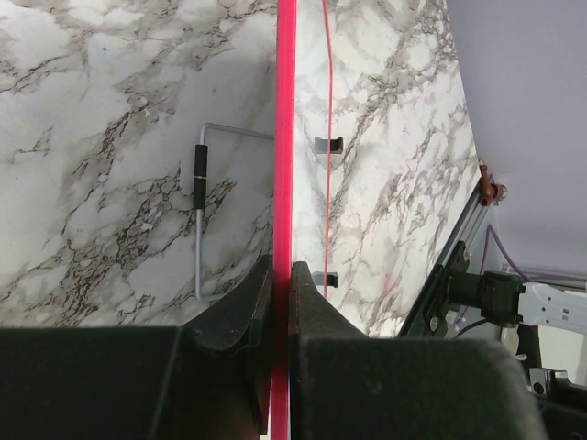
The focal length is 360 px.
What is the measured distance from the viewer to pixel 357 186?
1.544 ft

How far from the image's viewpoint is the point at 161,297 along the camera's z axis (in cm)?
29.0

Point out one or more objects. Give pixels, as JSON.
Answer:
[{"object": "wire stand", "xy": [199, 220]}]

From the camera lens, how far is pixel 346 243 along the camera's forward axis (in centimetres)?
46.1

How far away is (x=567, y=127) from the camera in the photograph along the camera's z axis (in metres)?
0.67

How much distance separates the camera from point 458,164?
2.314ft

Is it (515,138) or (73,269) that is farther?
(515,138)

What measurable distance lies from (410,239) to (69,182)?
488 millimetres

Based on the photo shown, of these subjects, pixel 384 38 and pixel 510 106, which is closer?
pixel 384 38

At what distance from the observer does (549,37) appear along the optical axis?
600mm

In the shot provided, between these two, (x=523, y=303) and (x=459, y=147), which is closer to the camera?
(x=523, y=303)

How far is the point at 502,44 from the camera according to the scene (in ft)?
2.11

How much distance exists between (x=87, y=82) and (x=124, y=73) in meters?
0.03

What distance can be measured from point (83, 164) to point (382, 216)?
1.275ft

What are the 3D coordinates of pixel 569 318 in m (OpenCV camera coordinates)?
(0.414, 0.143, 0.538)

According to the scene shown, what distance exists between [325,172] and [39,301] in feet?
0.98

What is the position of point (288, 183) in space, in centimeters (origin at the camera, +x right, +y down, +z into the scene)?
(-0.3, -1.4, 12.2)

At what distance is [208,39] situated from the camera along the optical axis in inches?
11.95
